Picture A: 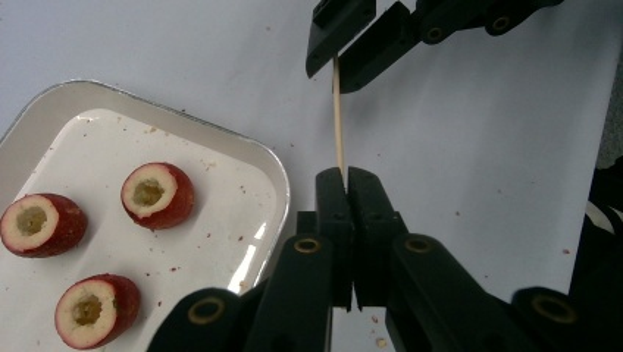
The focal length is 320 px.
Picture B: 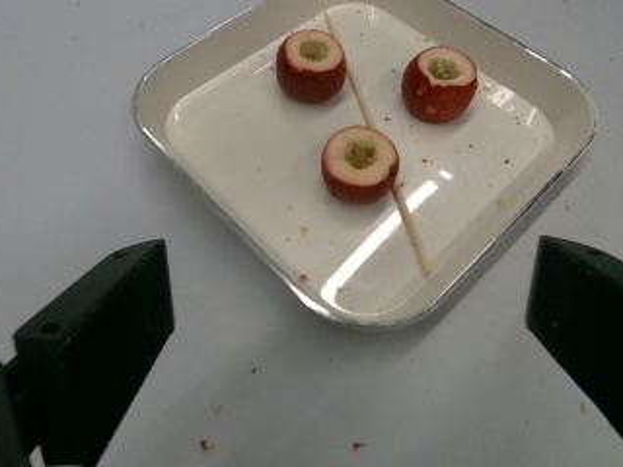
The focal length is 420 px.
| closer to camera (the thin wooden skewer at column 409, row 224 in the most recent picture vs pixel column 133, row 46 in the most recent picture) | the thin wooden skewer at column 409, row 224 in the most recent picture |
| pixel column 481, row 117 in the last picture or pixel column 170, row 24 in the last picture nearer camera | pixel column 481, row 117 in the last picture |
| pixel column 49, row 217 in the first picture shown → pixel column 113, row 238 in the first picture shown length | 2.8 cm |
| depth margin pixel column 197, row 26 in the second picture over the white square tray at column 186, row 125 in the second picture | 3.3 cm |
